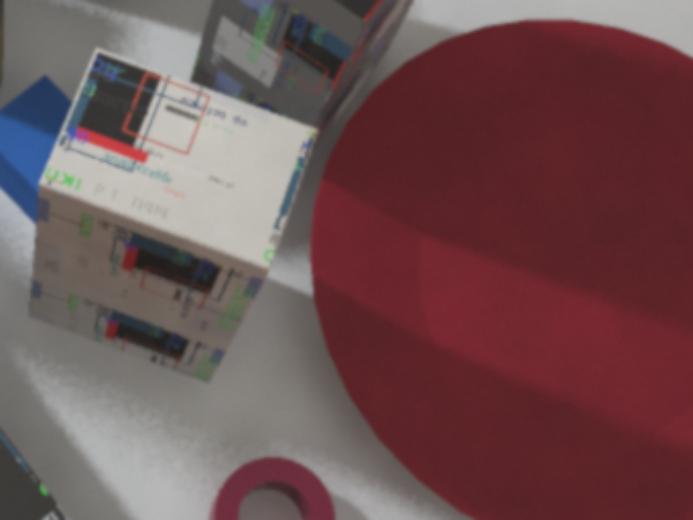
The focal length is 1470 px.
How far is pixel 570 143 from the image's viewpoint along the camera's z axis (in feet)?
2.466

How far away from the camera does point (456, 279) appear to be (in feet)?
2.337

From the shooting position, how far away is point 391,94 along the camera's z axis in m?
0.718

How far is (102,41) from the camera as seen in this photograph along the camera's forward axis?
71.8 centimetres

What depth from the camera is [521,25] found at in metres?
0.746

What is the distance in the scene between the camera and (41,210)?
540mm
